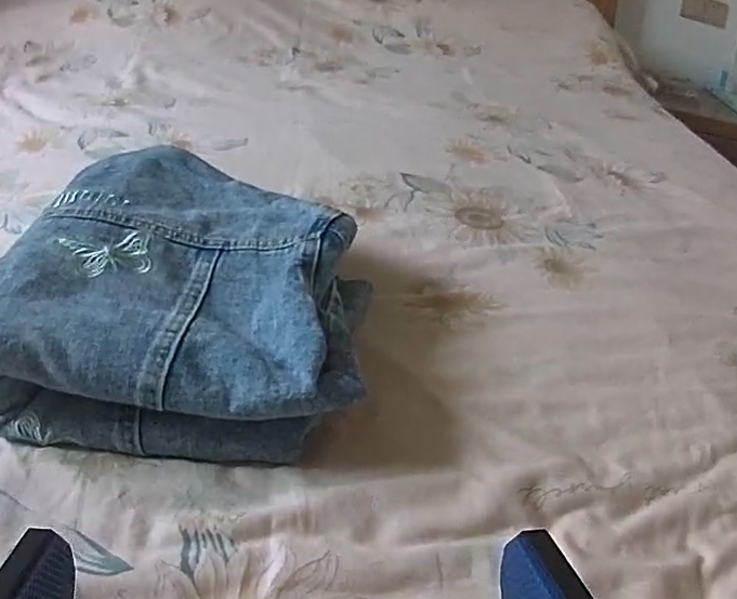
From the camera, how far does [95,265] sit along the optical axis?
431 mm

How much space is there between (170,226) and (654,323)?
0.41 metres

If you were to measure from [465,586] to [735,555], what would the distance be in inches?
7.21

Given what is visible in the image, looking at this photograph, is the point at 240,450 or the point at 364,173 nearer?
the point at 240,450

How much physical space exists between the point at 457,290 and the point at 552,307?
0.08 m

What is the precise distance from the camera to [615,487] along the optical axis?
0.39 m

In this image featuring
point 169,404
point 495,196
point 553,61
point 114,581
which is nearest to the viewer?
point 114,581

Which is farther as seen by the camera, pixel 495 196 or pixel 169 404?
pixel 495 196

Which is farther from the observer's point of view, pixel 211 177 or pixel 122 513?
pixel 211 177

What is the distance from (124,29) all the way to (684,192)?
1.05 meters

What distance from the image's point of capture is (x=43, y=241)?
0.43 metres

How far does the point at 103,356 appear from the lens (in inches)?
14.14

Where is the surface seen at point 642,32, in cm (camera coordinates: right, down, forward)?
(84.7, -81.8, 180.0)

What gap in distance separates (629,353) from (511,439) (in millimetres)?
158

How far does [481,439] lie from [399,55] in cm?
99.3

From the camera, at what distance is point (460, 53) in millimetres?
1274

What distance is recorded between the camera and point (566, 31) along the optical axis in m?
1.38

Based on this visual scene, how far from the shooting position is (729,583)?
1.095ft

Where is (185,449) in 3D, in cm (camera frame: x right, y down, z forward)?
(-10.9, 8.9, 38.1)

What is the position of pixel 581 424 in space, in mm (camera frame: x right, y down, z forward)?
(148, 83, 438)

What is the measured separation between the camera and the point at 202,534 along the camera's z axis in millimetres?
338

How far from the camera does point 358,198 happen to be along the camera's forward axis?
69.5cm

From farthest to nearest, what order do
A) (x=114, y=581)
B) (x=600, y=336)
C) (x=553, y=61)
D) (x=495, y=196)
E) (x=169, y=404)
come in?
(x=553, y=61) → (x=495, y=196) → (x=600, y=336) → (x=169, y=404) → (x=114, y=581)
